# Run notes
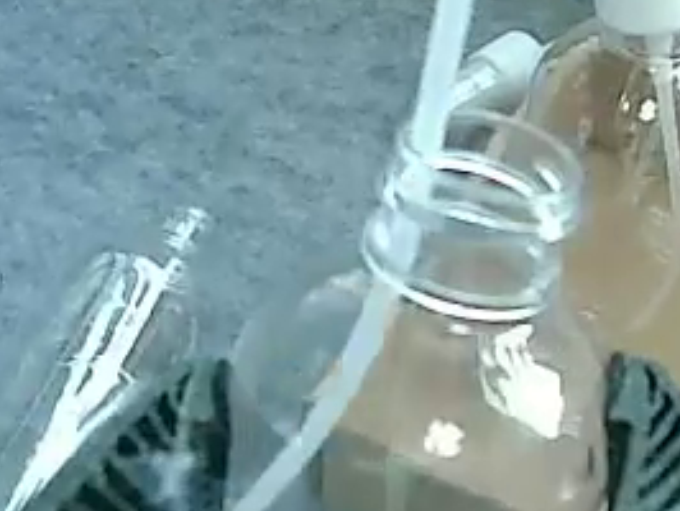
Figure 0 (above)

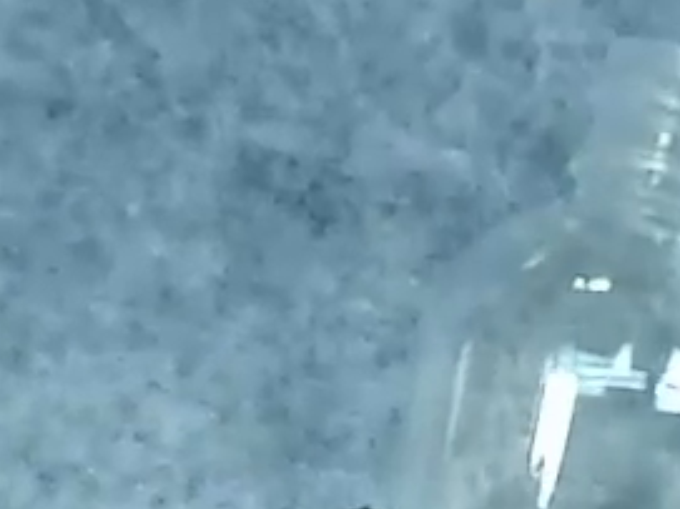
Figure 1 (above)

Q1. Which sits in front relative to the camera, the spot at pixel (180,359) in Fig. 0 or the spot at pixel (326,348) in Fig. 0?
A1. spot at pixel (326,348) in Fig. 0

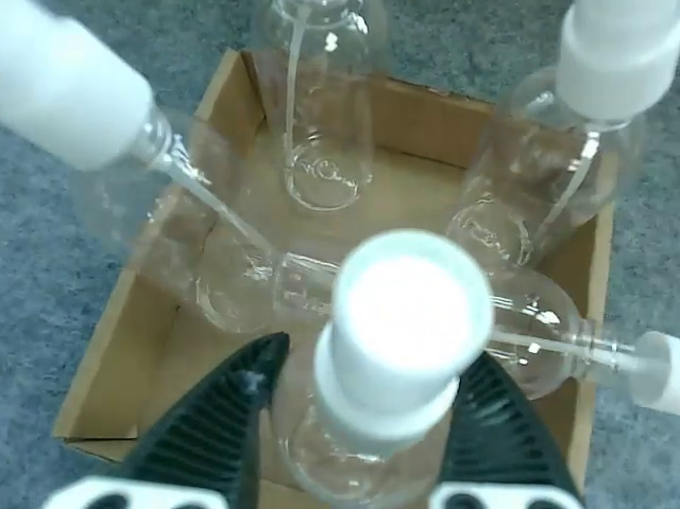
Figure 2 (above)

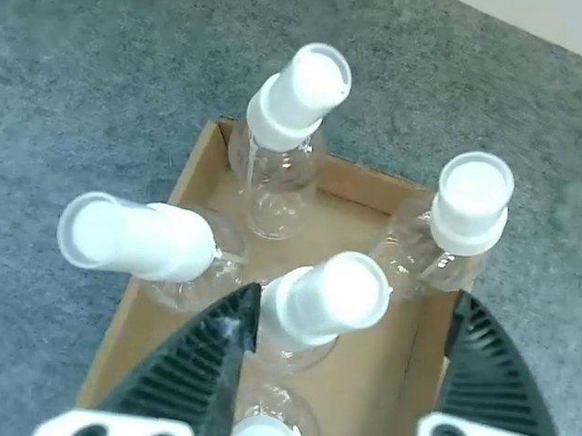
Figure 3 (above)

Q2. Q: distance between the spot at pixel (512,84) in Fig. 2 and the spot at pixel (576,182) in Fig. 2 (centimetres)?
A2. 13.3

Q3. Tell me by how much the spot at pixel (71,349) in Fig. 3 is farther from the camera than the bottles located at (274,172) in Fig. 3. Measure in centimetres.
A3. 5.5

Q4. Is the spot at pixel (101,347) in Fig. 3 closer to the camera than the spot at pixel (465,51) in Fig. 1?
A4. no

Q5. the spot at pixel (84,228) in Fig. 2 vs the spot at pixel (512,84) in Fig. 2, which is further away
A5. spot at pixel (512,84) in Fig. 2

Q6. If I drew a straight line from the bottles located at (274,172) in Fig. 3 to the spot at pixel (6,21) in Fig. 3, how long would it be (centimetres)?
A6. 23.6

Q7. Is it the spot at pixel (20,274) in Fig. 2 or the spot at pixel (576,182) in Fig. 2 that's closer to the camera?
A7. spot at pixel (576,182) in Fig. 2

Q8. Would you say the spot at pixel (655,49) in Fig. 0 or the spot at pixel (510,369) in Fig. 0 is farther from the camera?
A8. spot at pixel (655,49) in Fig. 0

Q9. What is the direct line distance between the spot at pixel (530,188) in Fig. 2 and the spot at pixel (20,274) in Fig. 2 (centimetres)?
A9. 19.6

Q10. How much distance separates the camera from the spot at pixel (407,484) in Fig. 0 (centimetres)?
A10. 10.9

